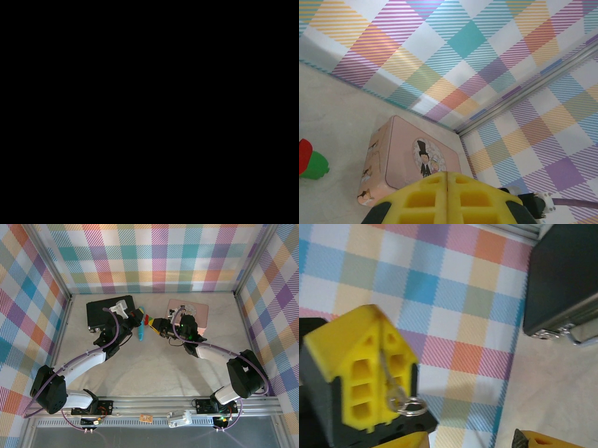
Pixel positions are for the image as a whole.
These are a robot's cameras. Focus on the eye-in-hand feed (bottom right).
How far the fingers are from the black case near x=588, y=267?
=> 12.3 in
What's the move from fingertips to the key near x=390, y=380, per gripper axis?
=> 1.7 in left / 0.3 in up / 1.4 in forward
